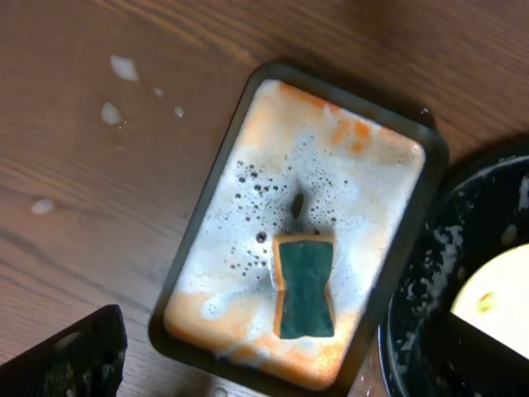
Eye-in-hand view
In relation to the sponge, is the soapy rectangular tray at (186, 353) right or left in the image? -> Left
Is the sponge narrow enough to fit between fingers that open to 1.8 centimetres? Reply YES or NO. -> NO
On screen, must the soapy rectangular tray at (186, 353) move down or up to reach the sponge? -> Up
